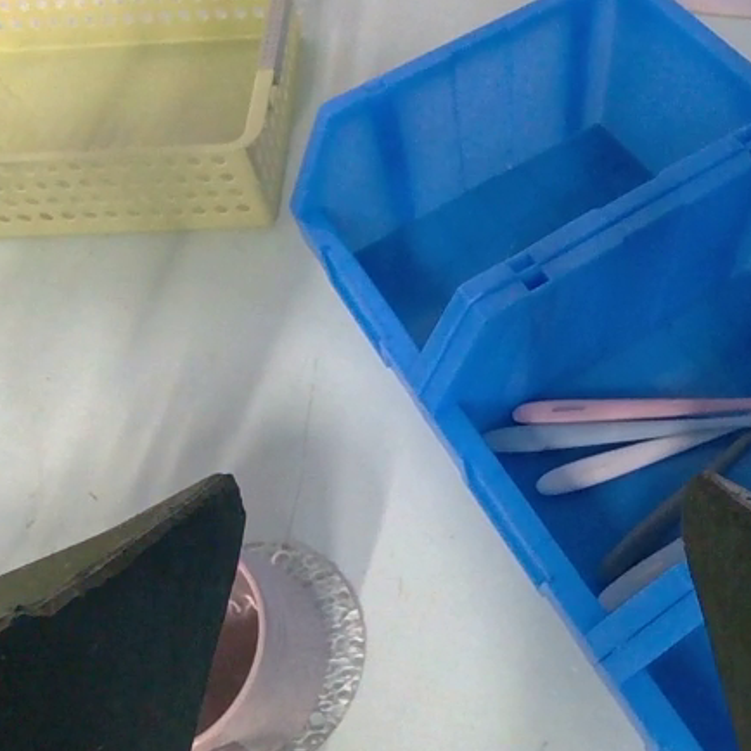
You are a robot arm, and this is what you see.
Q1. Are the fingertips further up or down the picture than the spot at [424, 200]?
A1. Down.

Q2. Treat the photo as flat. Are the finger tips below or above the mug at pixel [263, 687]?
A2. Above.

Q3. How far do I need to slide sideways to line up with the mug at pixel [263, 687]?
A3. 7.9 centimetres left.

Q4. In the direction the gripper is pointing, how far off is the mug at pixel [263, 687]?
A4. 1.8 centimetres.

